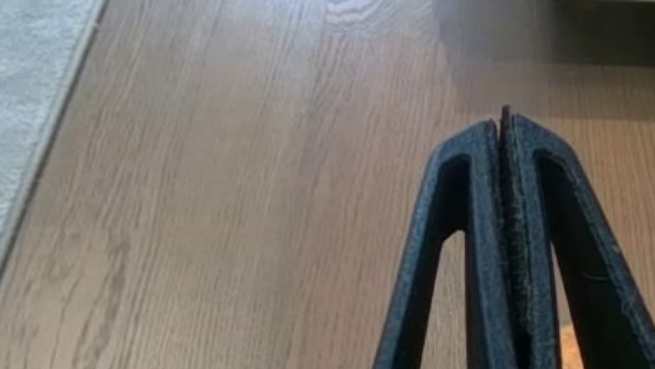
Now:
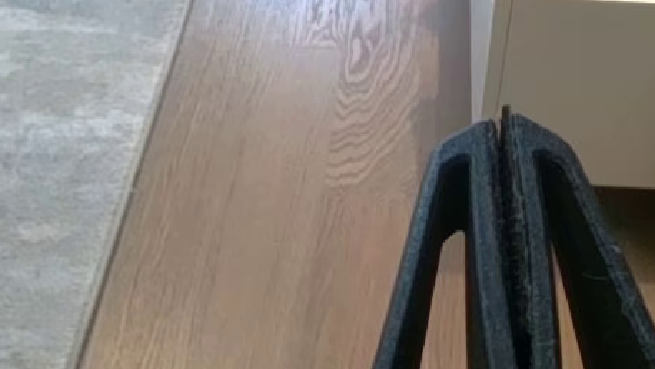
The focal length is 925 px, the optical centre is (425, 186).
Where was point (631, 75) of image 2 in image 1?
out of view
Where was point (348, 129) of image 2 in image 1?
out of view
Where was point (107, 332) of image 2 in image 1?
[61, 176]
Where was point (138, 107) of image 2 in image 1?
out of view
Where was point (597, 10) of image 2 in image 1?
out of view
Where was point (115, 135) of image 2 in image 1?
out of view
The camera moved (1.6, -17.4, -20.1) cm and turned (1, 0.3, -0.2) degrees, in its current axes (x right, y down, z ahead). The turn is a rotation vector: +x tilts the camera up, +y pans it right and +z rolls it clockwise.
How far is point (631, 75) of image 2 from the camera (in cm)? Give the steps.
Match in image 1: out of view, so can't triangulate
Depth by eye ≈ 104.5 cm
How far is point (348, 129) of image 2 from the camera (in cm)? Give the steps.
Match in image 1: out of view, so can't triangulate
Depth by eye ≈ 137.5 cm
